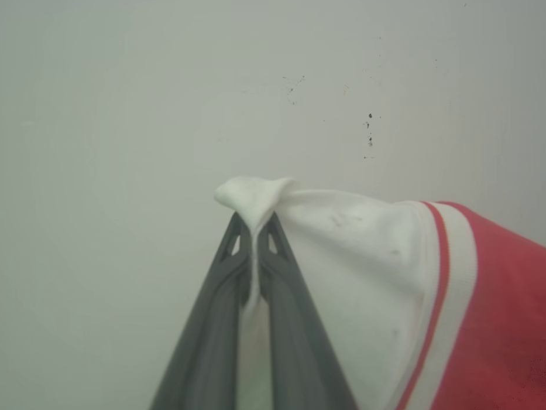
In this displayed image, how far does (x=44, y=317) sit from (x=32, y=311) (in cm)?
1.8

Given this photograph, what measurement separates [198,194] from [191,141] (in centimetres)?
7.2

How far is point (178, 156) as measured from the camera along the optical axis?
1.183ft

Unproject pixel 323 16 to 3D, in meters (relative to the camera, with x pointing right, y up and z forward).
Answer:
(0.067, 0.251, 0.367)

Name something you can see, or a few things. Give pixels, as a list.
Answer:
- garment [538, 321]

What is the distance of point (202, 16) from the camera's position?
357 mm

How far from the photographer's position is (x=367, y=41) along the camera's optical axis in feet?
1.193

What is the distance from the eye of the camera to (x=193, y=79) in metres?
0.367

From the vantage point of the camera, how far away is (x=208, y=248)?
34.8 cm

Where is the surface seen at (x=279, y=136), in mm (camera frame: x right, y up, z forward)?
(8, 88, 363)

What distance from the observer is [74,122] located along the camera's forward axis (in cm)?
35.1

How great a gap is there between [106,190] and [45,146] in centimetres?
10.1

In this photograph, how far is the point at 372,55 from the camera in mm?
361

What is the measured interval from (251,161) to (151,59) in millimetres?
187

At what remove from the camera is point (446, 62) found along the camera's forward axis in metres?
0.357
